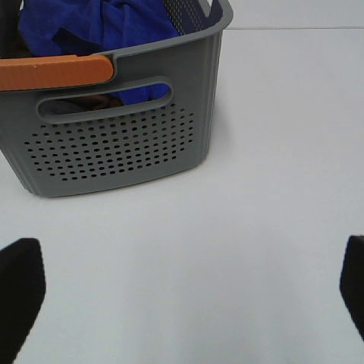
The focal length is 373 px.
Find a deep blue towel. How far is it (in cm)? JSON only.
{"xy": [104, 24], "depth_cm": 54.6}
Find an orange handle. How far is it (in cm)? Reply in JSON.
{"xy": [27, 73], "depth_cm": 29.1}
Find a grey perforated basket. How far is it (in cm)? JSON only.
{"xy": [112, 145], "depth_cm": 38.6}
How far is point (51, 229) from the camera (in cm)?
41.5
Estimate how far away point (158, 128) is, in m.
0.387
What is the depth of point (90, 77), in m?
0.304
